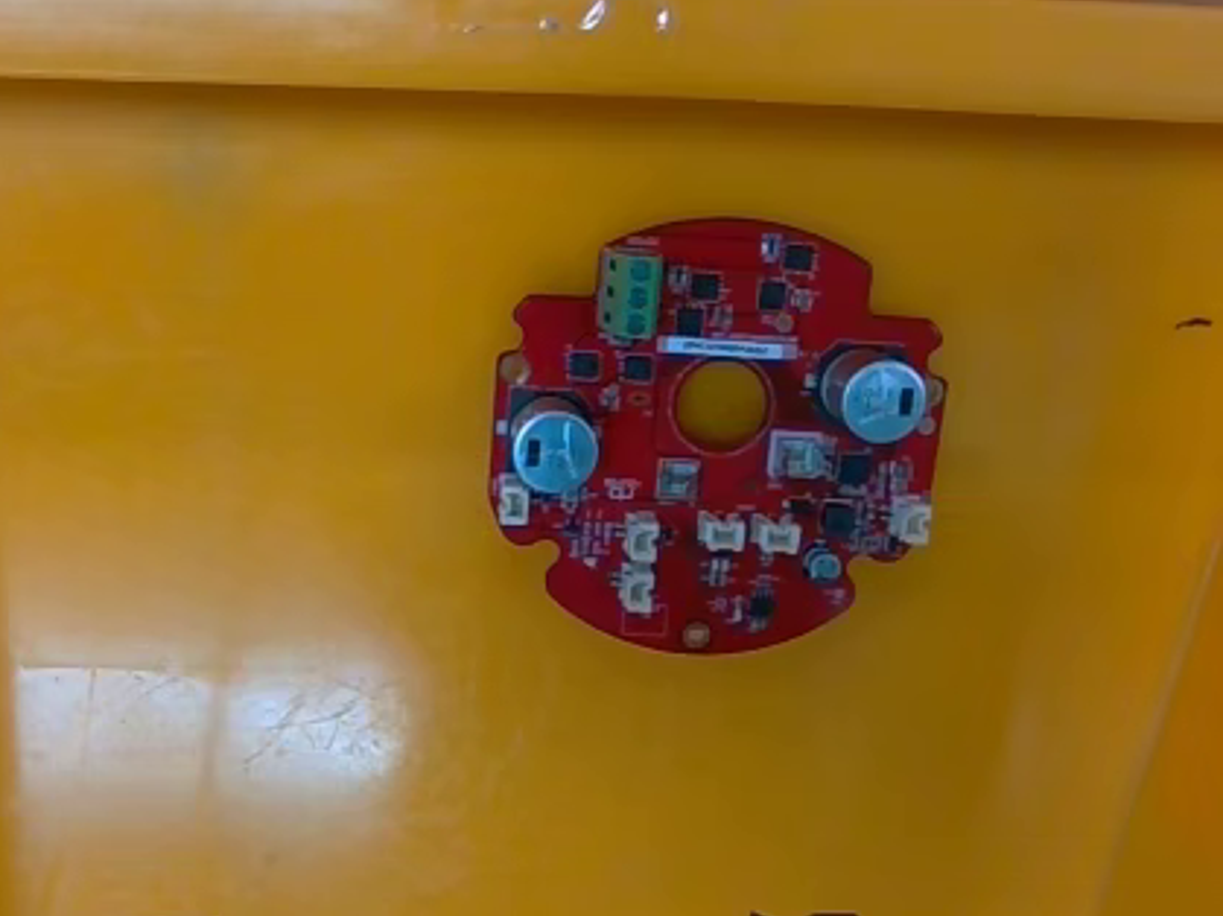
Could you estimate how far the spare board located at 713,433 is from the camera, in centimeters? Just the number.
23.5
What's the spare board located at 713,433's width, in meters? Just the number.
0.091
